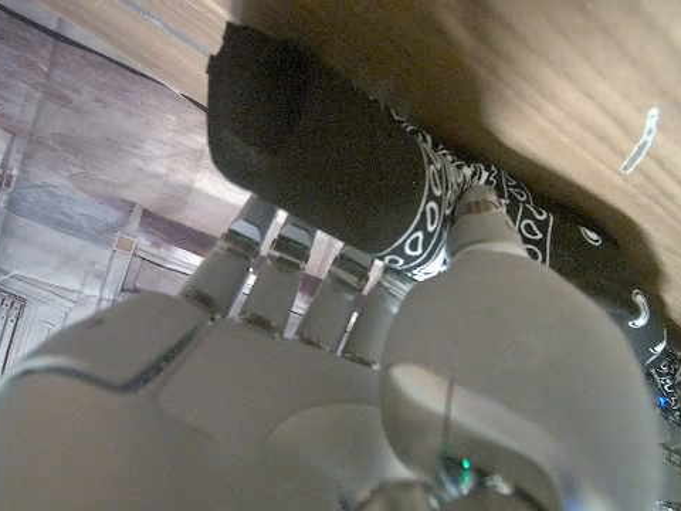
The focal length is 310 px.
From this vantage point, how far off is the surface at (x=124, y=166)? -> 463 mm
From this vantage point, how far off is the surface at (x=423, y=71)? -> 126 mm
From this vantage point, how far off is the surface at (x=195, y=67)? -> 297 mm
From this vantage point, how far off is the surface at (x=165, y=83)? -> 456 mm
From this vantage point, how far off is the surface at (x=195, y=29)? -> 207 mm
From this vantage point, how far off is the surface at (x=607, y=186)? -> 137 mm
